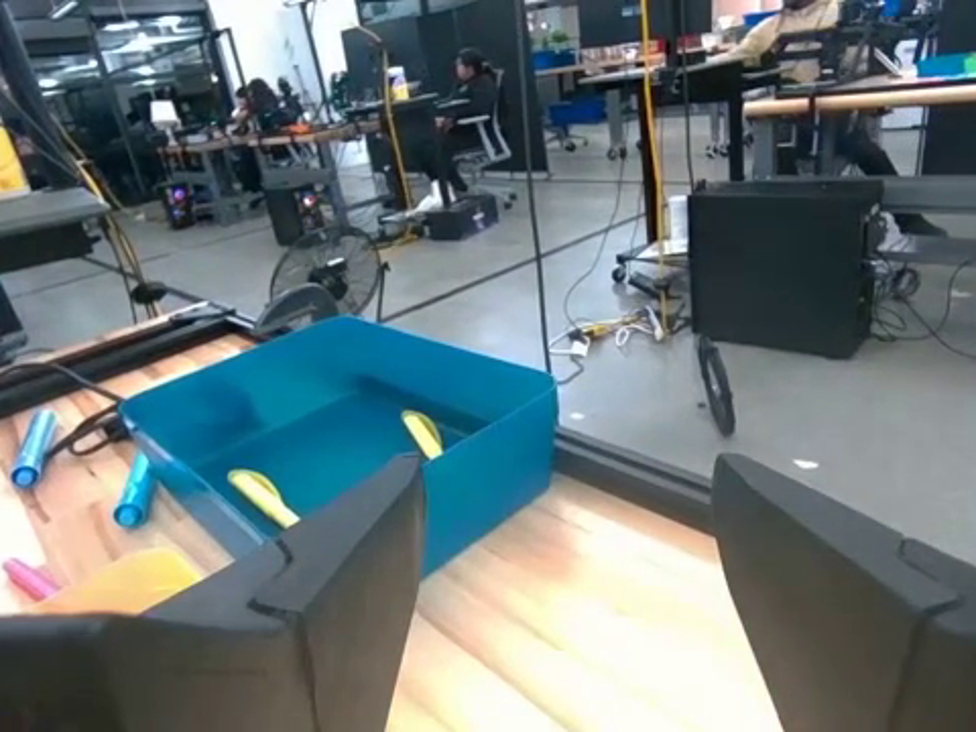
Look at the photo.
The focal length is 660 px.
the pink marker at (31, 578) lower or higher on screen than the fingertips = lower
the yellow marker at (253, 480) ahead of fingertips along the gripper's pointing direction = 28 centimetres
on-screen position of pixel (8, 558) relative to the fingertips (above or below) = below
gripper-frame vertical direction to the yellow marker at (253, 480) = down
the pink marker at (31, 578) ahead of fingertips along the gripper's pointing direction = 22 centimetres
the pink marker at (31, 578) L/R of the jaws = left
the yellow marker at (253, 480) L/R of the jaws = left
